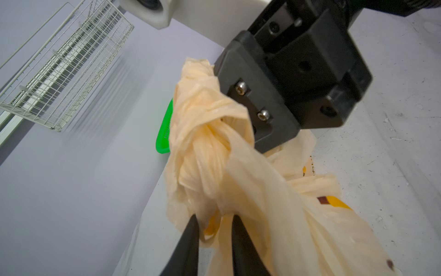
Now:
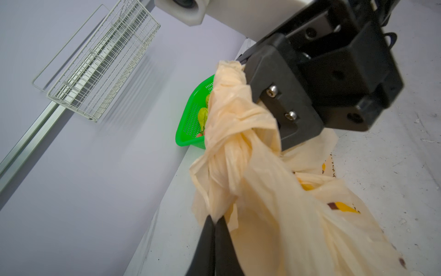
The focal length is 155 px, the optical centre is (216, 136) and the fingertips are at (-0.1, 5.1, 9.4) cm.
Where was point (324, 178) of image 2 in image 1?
[306, 178]
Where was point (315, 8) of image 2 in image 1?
[276, 3]
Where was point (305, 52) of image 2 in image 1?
[275, 52]
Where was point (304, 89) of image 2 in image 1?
[275, 87]
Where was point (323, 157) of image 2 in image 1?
[303, 161]
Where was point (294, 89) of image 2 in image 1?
[263, 85]
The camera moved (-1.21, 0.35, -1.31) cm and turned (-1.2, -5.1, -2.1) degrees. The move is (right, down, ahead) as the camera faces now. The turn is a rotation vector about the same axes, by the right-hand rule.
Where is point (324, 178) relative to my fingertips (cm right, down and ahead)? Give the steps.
In image 1: (306, 178)
Lens distortion: small
Corrected for the turn = (306, 178) rotated by (1.2, 5.1, 2.1) degrees = (323, 181)
Parallax in y = 181 - 178 = 3 px, too small to triangulate
Depth ≈ 12.0 cm
Right of the camera ≈ 8.4 cm
Down from the camera ≈ 3.0 cm
From the fingertips = (right, down, depth) - fingertips = (8.4, 3.0, 12.0) - (-0.1, 5.1, 9.4) = (8.5, -2.1, 2.6) cm
Between the fingers? no
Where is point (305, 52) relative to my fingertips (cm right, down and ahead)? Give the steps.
In image 1: (275, 52)
Lens distortion: small
Corrected for the turn = (275, 52) rotated by (1.2, 5.1, 2.1) degrees = (296, 47)
Parallax in x = 296 - 305 = -9 px, too small to triangulate
Depth ≈ 9.4 cm
Right of the camera ≈ 5.4 cm
Down from the camera ≈ -4.7 cm
From the fingertips = (right, down, depth) - fingertips = (5.4, -4.7, 9.4) - (-0.1, 5.1, 9.4) = (5.5, -9.8, 0.0) cm
Between the fingers? no
